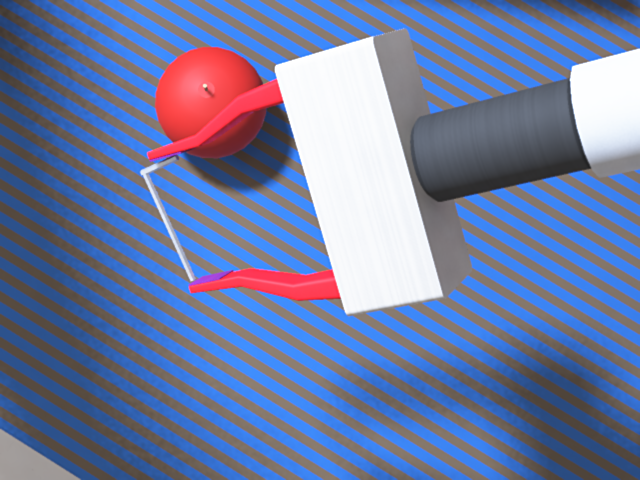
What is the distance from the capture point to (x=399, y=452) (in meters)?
0.79

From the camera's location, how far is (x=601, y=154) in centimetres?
46.8

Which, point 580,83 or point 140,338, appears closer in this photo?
point 580,83

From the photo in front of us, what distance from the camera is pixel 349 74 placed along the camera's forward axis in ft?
1.63

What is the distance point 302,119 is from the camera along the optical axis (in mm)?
511

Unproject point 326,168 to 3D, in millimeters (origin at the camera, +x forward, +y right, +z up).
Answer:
(512, 3, 32)

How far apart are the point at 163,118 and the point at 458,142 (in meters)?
0.32

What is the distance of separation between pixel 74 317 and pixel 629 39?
44.8cm

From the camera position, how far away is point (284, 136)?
0.81 m

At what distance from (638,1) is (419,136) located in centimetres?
40.0

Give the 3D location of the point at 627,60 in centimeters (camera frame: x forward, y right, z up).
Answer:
(46.4, 12.6, 7.4)

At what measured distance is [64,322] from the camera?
797 mm

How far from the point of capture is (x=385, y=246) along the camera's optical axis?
0.51 meters

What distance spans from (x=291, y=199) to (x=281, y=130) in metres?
0.05

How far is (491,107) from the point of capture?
1.611ft

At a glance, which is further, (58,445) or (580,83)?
(58,445)

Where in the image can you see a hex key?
(162,211)

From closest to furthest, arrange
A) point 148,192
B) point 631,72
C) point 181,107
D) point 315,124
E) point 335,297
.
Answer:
point 631,72 < point 315,124 < point 335,297 < point 181,107 < point 148,192
